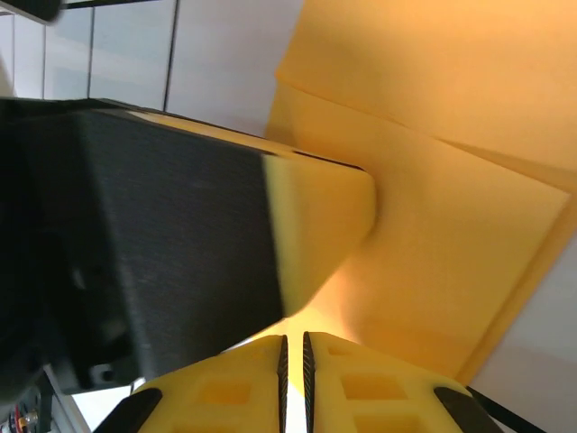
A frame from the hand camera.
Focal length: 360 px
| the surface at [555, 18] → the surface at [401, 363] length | 78 millimetres |
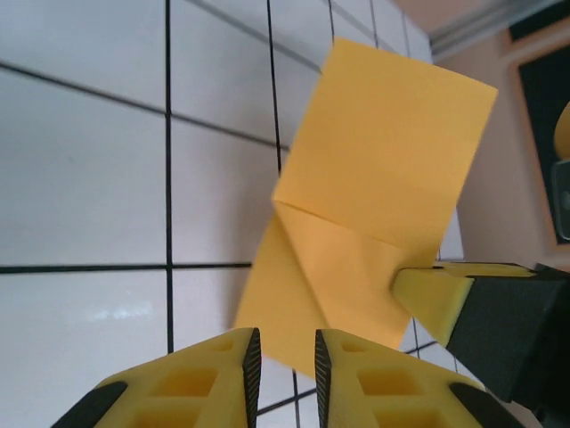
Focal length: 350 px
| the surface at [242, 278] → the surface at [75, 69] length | 163 millimetres |
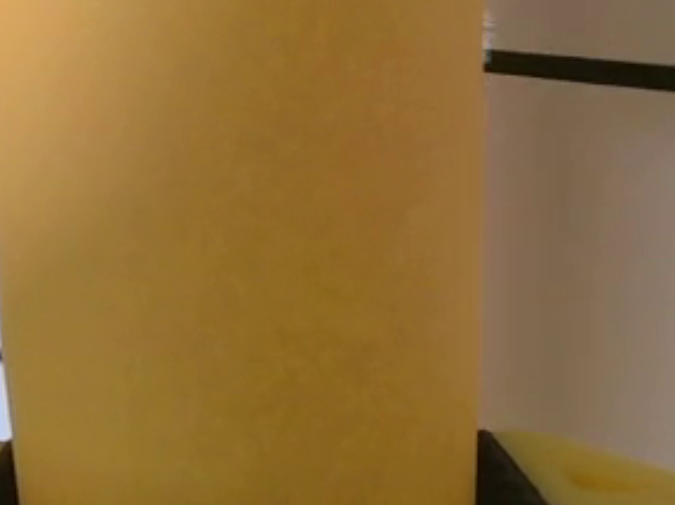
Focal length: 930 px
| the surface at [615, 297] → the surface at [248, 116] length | 109 millimetres |
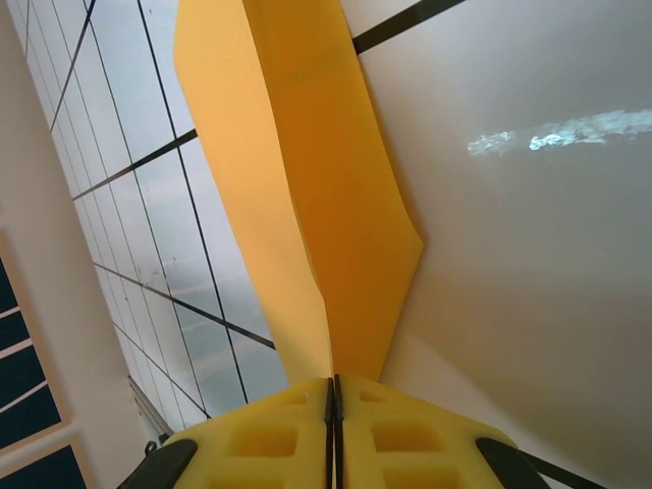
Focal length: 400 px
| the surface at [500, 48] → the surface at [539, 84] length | 10 millimetres |
